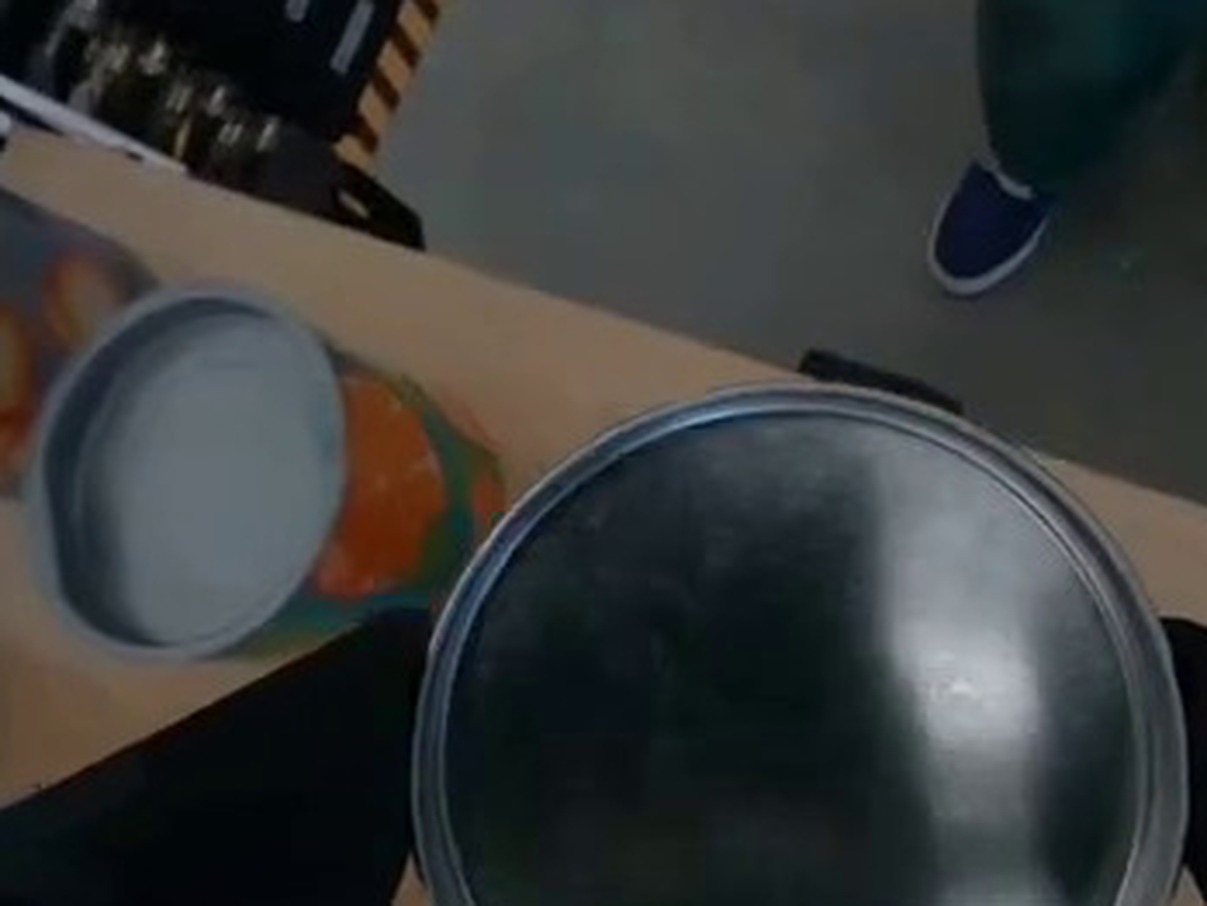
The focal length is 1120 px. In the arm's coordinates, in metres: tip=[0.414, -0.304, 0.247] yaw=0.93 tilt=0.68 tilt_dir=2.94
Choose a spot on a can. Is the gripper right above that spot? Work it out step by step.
Can: at (797, 755)
Going straight down, the gripper lands at: (817, 675)
Error right in the picture ≈ 0.000 m
Error up in the picture ≈ -0.009 m
Picture right, in the arm's axes = (cos(yaw), sin(yaw)) = (cos(0.93), sin(0.93)) = (0.598, 0.802)
Picture up, in the arm's axes = (-sin(yaw), cos(yaw)) = (-0.802, 0.598)
Move = error right × picture right + error up × picture up = 0.000 × (0.598, 0.802) + (-0.009) × (-0.802, 0.598) = (0.007, -0.005) m
New position = tip + move = (0.414, -0.304) + (0.007, -0.005) = (0.421, -0.309) m
Distance to move = √(0.007² + (-0.005)²) = 0.009 m
Lined up (within 0.02 m)? 0.009 < 0.02, so yes
